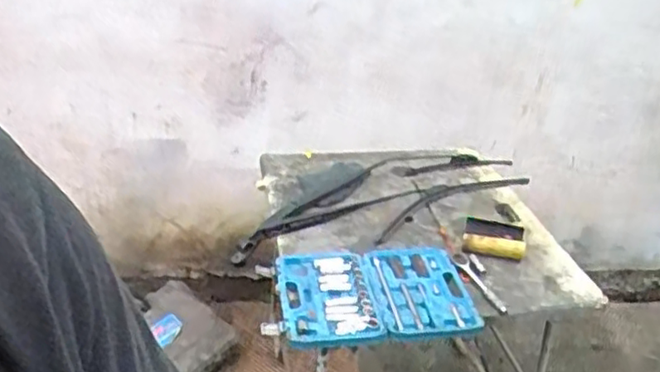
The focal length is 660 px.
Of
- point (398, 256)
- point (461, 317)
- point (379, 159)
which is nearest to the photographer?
point (461, 317)

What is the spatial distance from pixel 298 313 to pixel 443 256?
1.314 feet

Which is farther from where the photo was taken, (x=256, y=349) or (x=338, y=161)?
(x=256, y=349)

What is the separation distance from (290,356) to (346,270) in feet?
2.309

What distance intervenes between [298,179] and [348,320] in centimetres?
58.2

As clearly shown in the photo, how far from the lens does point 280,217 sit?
68.88 inches

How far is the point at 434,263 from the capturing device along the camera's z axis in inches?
58.85

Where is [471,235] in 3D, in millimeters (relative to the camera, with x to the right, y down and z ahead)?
(337, 118, 1583)

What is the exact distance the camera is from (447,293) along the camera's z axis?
4.641 feet

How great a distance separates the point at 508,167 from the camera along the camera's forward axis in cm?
197.6

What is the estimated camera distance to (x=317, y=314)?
4.308 ft

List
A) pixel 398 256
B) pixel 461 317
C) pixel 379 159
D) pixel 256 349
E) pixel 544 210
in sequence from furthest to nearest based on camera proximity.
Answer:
1. pixel 544 210
2. pixel 256 349
3. pixel 379 159
4. pixel 398 256
5. pixel 461 317

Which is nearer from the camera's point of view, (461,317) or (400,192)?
(461,317)

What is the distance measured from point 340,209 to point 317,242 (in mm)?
131

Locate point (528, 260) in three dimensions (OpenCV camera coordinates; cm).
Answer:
(47.2, 17.7, 158.1)

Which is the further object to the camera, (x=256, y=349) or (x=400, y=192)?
(x=256, y=349)

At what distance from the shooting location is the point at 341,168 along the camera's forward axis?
73.78 inches

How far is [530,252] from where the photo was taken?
1.624 m

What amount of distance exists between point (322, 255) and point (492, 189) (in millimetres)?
596

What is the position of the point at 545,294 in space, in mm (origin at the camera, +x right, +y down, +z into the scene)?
(483, 242, 1485)

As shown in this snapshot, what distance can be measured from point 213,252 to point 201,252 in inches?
1.86

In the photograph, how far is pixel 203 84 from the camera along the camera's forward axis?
2.112 metres

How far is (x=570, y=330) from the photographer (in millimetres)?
2347
